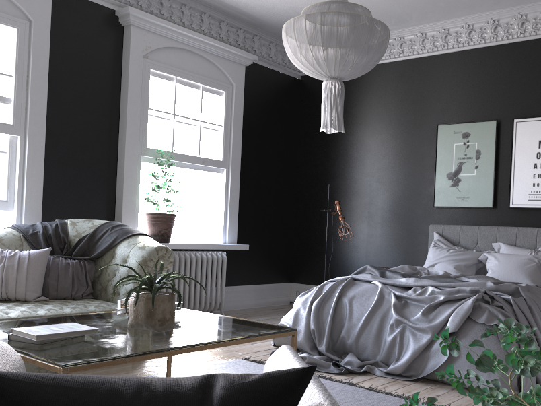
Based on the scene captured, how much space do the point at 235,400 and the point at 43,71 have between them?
562 cm

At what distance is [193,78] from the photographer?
24.6 ft

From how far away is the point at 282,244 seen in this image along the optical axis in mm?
8992

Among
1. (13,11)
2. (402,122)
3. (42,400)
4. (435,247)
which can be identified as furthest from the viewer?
(402,122)

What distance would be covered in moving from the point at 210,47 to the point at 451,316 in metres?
4.66

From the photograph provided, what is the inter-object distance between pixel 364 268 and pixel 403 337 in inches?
51.9

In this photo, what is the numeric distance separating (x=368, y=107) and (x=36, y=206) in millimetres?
4679

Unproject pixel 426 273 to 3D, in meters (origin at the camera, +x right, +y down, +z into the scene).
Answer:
(1.66, 0.74, 6.24)

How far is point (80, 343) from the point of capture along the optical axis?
2.68 meters

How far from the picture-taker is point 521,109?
278 inches

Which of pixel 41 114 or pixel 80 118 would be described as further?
pixel 80 118

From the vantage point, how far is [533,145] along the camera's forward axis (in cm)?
690

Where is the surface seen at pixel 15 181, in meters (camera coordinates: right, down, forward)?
(-2.44, -0.20, 5.84)

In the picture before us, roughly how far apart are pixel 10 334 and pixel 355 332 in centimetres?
302

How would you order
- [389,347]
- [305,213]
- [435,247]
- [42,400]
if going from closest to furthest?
[42,400] → [389,347] → [435,247] → [305,213]

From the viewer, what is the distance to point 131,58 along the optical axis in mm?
6769

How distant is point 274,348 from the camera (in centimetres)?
560

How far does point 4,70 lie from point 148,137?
5.65 ft

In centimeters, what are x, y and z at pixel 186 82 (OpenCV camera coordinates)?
(-102, -147, 745)

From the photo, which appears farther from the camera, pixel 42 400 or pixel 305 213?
pixel 305 213

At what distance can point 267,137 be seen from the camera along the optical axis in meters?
8.72

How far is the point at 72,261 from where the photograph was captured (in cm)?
521

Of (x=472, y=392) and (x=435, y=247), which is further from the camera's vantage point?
(x=435, y=247)
